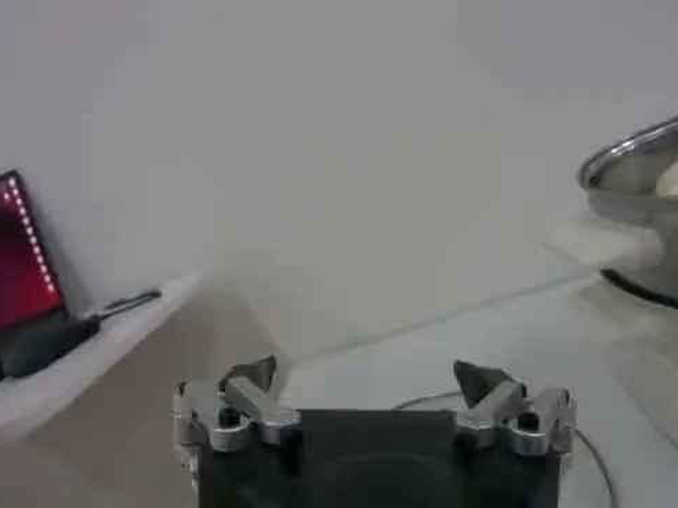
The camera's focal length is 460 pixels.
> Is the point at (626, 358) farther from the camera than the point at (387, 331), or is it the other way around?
point at (387, 331)
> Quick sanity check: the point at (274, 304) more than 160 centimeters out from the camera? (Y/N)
N.
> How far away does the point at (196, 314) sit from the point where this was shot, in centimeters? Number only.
78.6
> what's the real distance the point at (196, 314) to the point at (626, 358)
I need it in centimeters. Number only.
63.0
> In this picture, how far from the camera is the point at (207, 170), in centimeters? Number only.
70.5
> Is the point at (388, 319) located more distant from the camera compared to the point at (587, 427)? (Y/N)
Y.
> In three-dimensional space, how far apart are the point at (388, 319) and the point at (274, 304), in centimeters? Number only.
19.1
